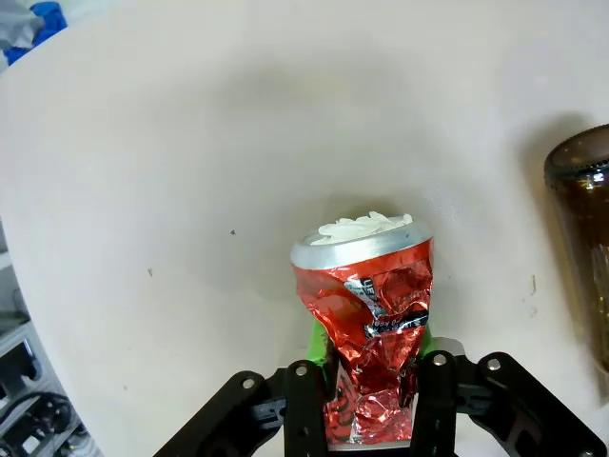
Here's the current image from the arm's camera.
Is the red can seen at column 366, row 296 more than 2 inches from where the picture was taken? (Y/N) Y
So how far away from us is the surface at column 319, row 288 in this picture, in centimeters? ~10.6 centimeters
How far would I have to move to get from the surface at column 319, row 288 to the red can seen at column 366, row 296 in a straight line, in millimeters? ~15 millimeters
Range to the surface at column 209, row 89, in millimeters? ~140 millimeters
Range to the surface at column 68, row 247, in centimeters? ~17.2 centimeters
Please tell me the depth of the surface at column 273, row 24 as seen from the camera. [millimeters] ~129 millimeters
